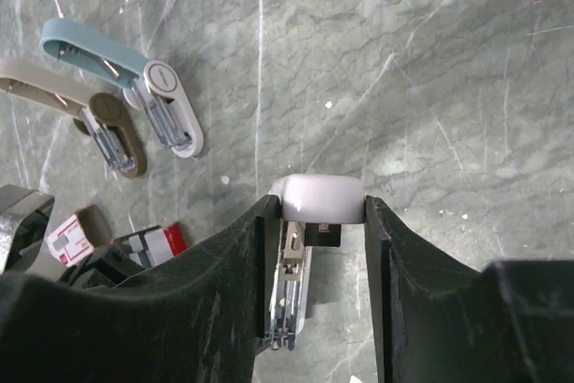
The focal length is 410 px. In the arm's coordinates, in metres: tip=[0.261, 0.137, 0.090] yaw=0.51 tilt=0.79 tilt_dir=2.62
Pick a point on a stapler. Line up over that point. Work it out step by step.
Stapler: pixel (78, 45)
Where the gripper would land: (322, 206)
Offset right in the image ~ -0.171 m
Offset up in the image ~ 0.063 m
Image right, in the arm's axes = (cos(yaw), sin(yaw)) = (cos(0.51), sin(0.51)) = (0.873, 0.488)
Image up, in the arm's axes = (-sin(yaw), cos(yaw)) = (-0.488, 0.873)
Move = offset right * image right + offset up * image up = -0.171 * (0.873, 0.488) + 0.063 * (-0.488, 0.873) = (-0.180, -0.028) m
Target = tip + move = (0.261, 0.137) + (-0.180, -0.028) = (0.081, 0.109) m
Length of the move = sqrt((-0.180)**2 + (-0.028)**2) = 0.182 m
Lined up before the move (within 0.02 m)? 0.182 >= 0.02, so no
